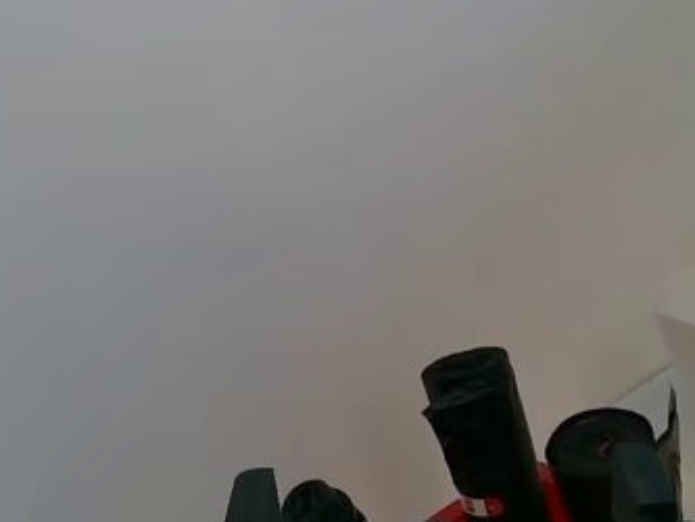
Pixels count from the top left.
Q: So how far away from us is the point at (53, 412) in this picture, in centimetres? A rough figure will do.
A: 48
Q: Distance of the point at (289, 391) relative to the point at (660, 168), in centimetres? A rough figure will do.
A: 33
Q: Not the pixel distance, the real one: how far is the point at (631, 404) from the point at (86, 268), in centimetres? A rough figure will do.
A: 41
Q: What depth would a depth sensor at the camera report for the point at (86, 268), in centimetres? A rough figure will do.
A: 47
